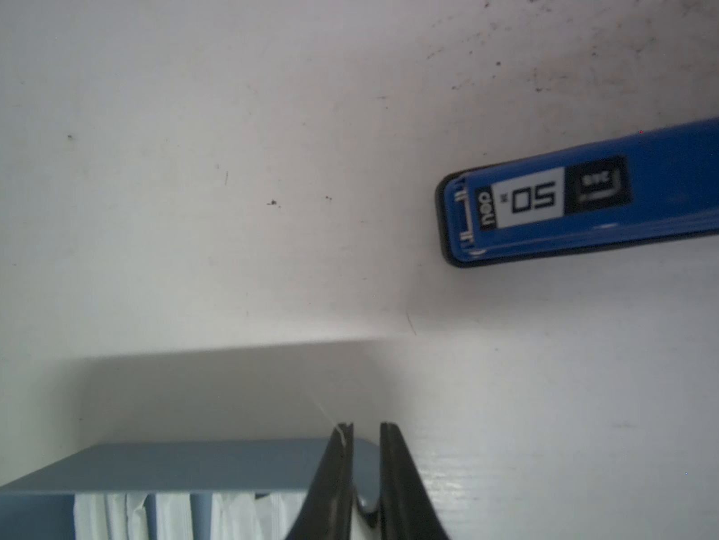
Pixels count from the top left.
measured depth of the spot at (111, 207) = 0.146 meters.
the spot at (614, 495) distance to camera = 0.129 meters.
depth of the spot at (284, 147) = 0.136 meters.
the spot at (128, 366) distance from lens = 0.149 meters.
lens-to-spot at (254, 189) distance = 0.138 meters.
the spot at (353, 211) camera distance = 0.134 meters.
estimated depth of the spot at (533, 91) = 0.123 meters.
